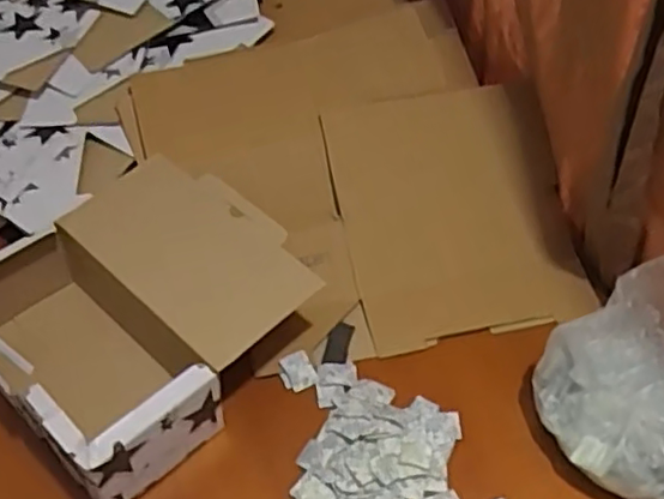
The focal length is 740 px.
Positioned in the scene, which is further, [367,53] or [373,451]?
[367,53]

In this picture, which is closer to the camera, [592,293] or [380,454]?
[380,454]

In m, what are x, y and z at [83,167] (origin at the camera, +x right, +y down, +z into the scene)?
(-0.307, -0.099, 0.924)

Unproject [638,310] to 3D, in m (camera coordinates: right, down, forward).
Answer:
(0.296, 0.060, 0.729)

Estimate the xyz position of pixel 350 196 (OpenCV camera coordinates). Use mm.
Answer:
(22, -64, 935)

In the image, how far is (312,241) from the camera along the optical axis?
894 millimetres

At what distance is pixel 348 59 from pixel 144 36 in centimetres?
28.3

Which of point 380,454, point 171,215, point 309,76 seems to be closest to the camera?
point 380,454

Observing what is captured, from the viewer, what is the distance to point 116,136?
3.107 ft

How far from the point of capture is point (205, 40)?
1033 mm

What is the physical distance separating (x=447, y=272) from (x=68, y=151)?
19.45 inches

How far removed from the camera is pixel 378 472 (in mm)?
717

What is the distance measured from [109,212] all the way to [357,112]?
1.105ft

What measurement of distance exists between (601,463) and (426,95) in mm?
510

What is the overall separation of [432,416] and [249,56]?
53.0 cm

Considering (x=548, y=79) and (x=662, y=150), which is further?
(x=548, y=79)

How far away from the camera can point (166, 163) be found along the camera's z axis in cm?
87.9

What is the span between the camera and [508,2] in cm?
93.2

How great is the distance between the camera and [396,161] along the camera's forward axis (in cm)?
95.8

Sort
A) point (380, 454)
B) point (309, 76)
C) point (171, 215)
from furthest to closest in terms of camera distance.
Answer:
point (309, 76) → point (171, 215) → point (380, 454)

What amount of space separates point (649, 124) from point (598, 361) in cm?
21.9

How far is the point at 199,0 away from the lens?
1058 millimetres

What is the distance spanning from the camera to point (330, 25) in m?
1.074
